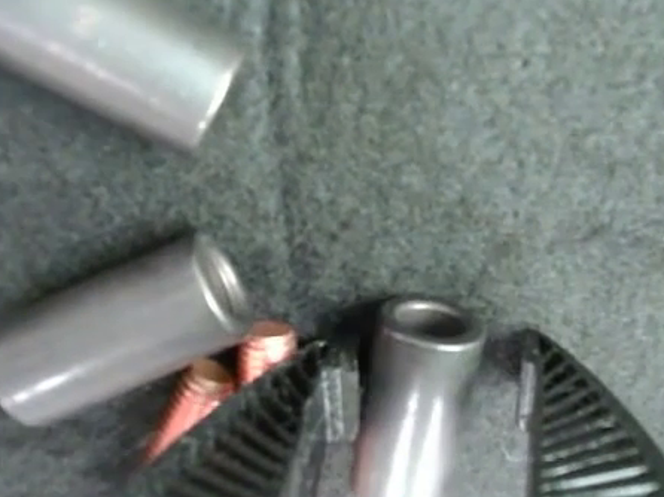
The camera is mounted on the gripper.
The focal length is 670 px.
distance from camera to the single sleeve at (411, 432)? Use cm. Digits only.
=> 11.4
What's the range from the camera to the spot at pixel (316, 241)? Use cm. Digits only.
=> 11.4
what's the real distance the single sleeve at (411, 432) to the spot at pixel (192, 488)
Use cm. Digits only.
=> 4.2
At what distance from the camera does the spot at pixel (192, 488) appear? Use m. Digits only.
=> 0.086
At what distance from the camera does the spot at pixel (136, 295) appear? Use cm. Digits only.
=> 9.9
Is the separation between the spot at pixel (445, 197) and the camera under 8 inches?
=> yep
